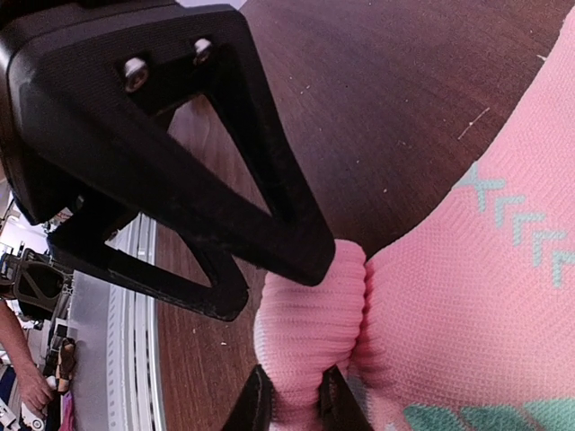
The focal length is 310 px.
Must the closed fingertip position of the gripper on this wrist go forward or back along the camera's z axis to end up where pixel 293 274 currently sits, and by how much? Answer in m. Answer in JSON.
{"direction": "back", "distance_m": 0.020}

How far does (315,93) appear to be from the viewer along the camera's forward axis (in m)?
0.17

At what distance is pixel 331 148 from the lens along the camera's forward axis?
0.14 meters

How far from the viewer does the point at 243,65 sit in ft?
0.23

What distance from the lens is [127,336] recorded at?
0.790 feet

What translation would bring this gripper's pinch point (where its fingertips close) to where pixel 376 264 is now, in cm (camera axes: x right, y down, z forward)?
(2.6, -3.8, 0.3)

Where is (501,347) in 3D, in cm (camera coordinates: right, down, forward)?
(5.4, 3.5, 6.1)

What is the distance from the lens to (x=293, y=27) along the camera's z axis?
22.7cm

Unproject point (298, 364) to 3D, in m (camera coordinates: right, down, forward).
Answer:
(0.002, 0.039, 0.073)

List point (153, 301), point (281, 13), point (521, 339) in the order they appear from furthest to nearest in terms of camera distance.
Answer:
1. point (281, 13)
2. point (153, 301)
3. point (521, 339)

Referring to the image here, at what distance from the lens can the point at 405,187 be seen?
107 mm

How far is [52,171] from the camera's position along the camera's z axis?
0.07 metres

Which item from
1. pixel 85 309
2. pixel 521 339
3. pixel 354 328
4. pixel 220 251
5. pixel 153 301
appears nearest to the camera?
pixel 521 339

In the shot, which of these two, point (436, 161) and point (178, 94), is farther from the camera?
point (436, 161)

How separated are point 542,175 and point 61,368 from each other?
626mm

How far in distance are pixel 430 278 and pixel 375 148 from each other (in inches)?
2.44

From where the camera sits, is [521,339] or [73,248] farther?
[73,248]

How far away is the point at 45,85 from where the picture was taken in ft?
0.11

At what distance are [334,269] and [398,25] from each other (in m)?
0.14

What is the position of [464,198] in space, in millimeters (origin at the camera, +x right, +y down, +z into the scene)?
(55, -5, 87)

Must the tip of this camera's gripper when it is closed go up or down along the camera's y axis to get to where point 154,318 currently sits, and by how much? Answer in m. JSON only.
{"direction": "down", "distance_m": 0.028}

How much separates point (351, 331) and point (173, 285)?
2.37 inches

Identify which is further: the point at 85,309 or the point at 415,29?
the point at 85,309

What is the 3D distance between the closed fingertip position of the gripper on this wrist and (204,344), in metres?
0.09

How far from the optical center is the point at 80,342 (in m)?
0.39
